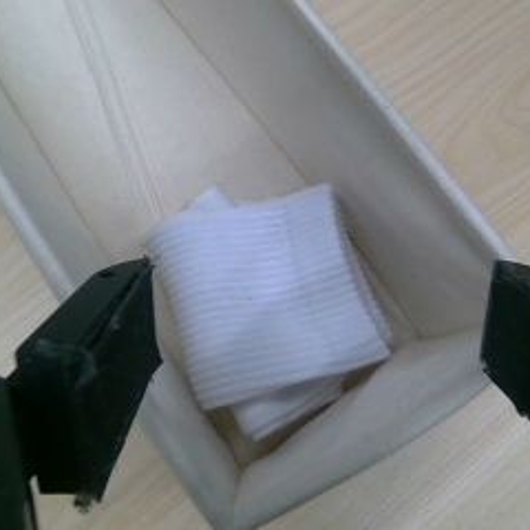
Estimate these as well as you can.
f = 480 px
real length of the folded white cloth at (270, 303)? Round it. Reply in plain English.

I make the folded white cloth at (270, 303) about 4 in.

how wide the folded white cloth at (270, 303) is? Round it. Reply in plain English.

Somewhere near 3 in.

